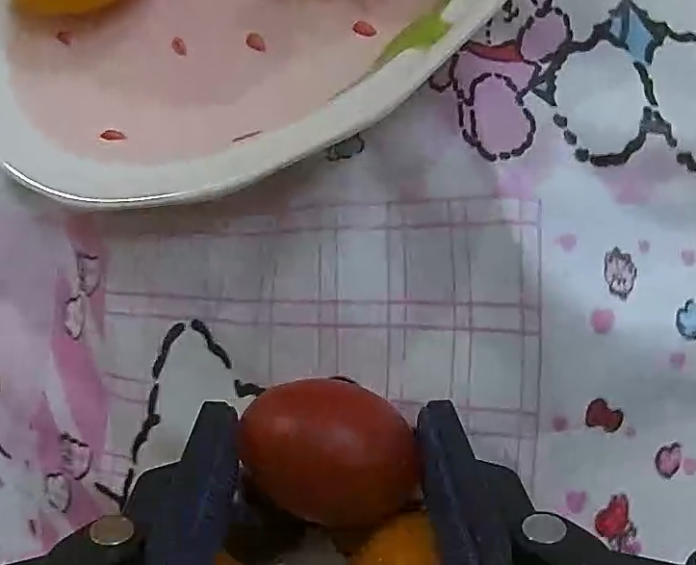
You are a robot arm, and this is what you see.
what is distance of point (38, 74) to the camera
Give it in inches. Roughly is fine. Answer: It's roughly 7 in from the lens.
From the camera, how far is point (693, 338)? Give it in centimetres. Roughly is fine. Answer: It's 11 cm away.
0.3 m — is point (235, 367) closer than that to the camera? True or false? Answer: true
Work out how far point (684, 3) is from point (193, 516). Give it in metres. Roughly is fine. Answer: It's about 0.15 m.
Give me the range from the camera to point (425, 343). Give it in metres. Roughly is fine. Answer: Roughly 0.13 m from the viewpoint.
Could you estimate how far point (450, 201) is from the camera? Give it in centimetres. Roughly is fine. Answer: Maybe 13 cm.
